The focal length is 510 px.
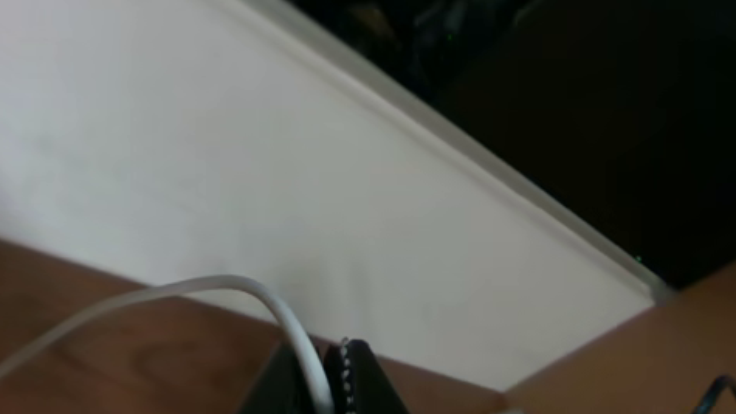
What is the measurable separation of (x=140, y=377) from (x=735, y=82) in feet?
2.943

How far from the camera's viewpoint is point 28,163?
1.513 feet

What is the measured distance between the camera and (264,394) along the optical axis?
70 millimetres

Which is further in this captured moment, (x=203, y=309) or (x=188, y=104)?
(x=203, y=309)

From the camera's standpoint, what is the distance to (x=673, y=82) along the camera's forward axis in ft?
2.450

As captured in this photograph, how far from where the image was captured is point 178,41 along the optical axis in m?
0.416

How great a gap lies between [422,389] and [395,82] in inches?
23.12

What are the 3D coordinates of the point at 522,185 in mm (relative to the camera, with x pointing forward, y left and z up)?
(701, -207, 30)

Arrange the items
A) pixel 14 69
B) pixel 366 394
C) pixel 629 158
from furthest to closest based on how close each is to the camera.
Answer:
pixel 629 158, pixel 14 69, pixel 366 394

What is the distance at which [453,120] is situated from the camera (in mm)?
705

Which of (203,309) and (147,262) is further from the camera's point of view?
(203,309)

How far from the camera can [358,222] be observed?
2.065 ft

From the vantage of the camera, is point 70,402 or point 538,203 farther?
point 538,203

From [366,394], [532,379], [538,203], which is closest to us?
[366,394]

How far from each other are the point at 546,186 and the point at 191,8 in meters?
0.610

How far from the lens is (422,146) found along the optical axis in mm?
570

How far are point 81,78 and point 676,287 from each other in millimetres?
1008

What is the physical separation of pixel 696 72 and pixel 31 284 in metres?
0.898

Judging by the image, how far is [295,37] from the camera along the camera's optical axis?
1.473ft

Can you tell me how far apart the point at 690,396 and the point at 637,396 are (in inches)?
3.11

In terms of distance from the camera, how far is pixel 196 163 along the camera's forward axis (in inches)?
20.05

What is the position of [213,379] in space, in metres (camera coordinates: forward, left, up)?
(0.605, 0.189, -0.209)

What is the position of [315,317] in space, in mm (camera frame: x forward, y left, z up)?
(756, 80, -164)
